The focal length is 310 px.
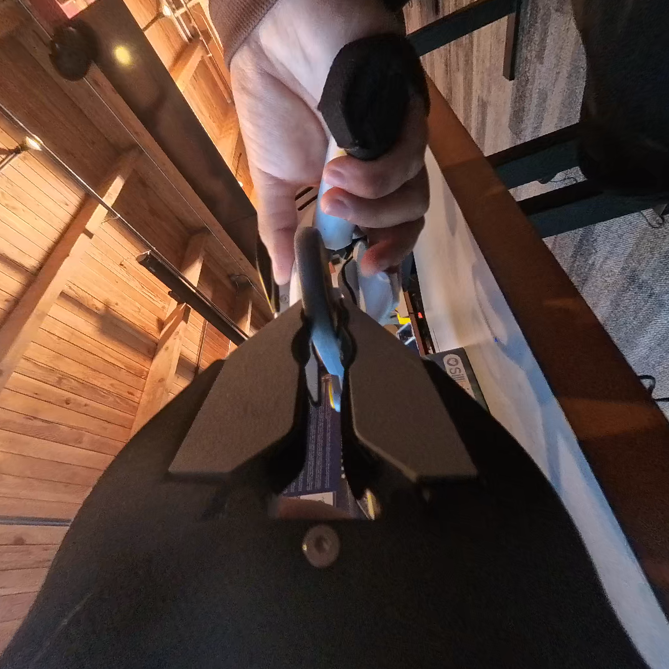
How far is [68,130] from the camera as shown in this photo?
9.838ft

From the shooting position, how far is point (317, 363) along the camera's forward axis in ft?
0.614

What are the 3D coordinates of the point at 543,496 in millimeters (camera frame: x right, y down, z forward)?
(41, 32, 62)

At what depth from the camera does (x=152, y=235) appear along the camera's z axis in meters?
3.792

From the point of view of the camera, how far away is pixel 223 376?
8.8 centimetres

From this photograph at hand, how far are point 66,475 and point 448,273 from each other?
316.5cm

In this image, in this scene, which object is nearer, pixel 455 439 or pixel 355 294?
pixel 455 439

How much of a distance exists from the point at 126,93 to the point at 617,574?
4577 millimetres

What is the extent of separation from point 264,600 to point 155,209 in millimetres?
4840

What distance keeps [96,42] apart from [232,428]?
4.454 m

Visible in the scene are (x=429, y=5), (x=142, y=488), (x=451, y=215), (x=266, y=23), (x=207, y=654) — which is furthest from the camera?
(x=429, y=5)

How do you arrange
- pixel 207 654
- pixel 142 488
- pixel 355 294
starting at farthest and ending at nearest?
pixel 355 294
pixel 142 488
pixel 207 654

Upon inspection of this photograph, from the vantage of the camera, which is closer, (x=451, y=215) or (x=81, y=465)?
(x=451, y=215)

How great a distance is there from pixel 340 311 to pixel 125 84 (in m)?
4.438

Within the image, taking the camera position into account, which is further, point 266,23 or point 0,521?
point 0,521

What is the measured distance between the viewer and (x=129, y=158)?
10.958 feet

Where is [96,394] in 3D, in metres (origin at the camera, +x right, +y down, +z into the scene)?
(-2.108, 0.526, 2.673)

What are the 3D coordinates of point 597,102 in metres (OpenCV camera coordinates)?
(0.162, -0.143, 0.194)

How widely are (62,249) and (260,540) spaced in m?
3.465

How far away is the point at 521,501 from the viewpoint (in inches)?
2.41

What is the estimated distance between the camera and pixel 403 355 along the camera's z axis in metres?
0.098

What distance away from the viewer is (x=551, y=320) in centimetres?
15.3

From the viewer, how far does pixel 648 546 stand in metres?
0.104
